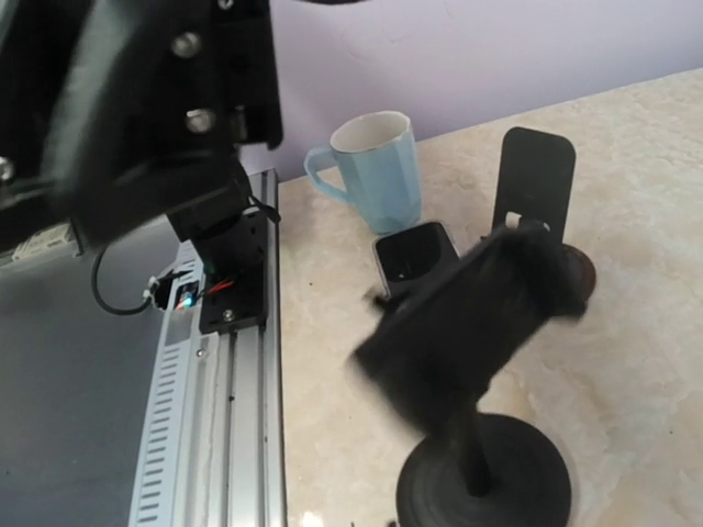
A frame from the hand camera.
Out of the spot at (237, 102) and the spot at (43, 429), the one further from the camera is the spot at (43, 429).
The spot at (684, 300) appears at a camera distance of 42.0 centimeters.
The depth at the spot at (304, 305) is 54.6 centimeters.
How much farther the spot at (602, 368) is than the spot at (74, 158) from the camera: 30.6 centimeters.
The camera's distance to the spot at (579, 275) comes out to 46.2 centimeters.
